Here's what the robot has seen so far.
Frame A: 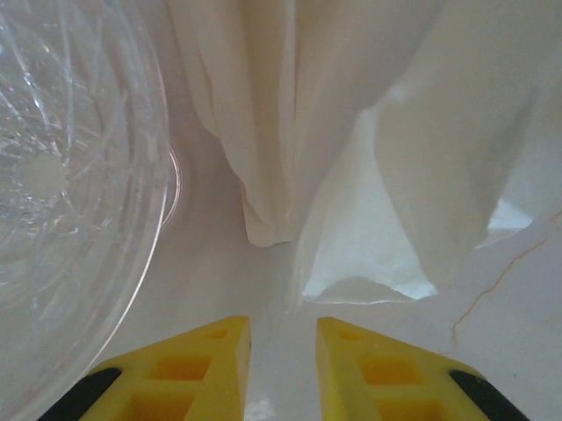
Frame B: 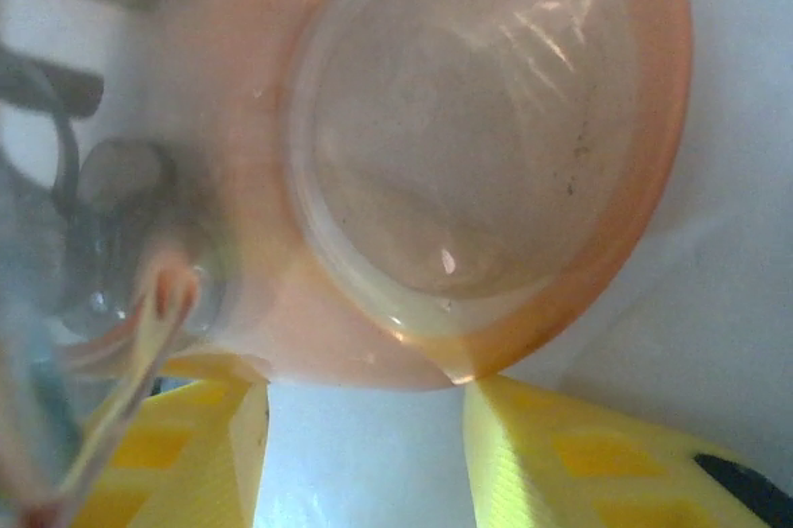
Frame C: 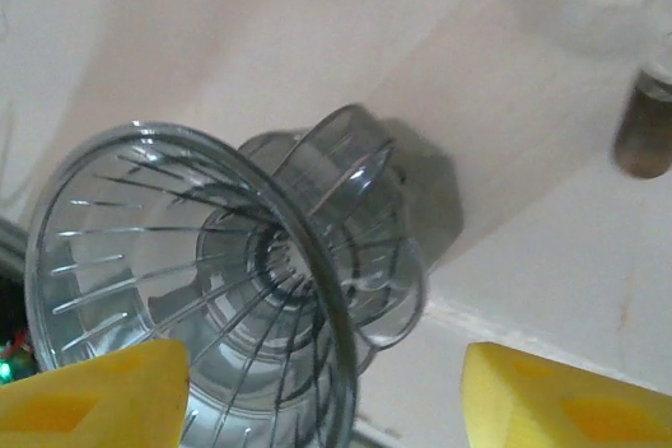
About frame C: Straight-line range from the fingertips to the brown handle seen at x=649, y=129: 136 millimeters.
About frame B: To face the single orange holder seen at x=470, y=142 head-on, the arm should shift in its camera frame up.
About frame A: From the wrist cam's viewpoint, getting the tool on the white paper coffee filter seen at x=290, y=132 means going up.
